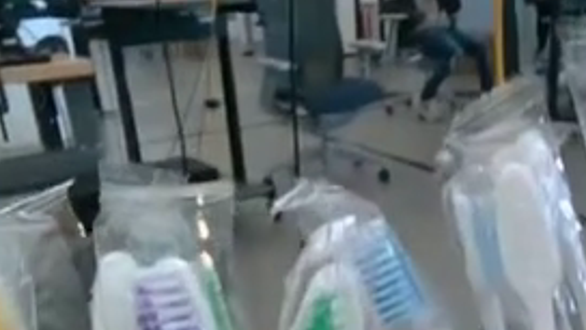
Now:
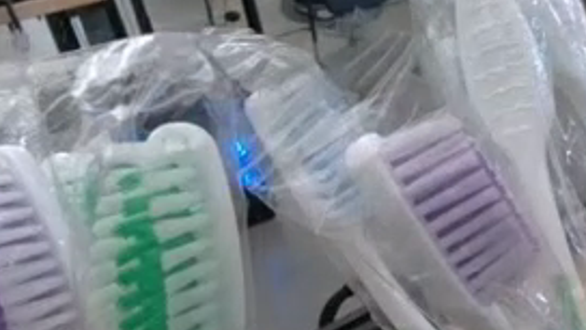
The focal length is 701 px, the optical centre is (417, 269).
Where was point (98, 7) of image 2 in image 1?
[83, 80]
